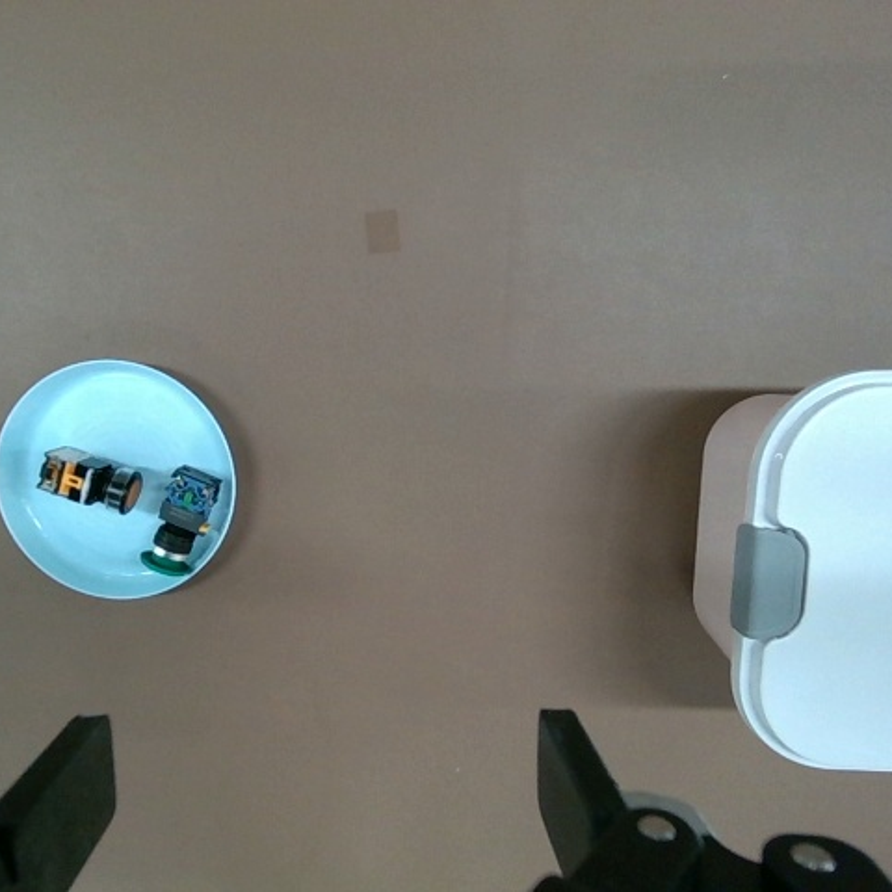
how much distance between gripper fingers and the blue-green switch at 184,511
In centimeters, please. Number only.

39

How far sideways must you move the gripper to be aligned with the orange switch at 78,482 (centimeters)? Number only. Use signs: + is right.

-21

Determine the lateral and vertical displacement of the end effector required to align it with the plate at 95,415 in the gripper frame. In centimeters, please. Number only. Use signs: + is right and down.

-21, -6

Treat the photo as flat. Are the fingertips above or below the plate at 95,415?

below

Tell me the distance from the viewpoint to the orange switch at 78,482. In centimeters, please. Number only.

52

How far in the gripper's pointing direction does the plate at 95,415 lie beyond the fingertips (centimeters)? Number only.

39

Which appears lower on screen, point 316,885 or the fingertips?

point 316,885

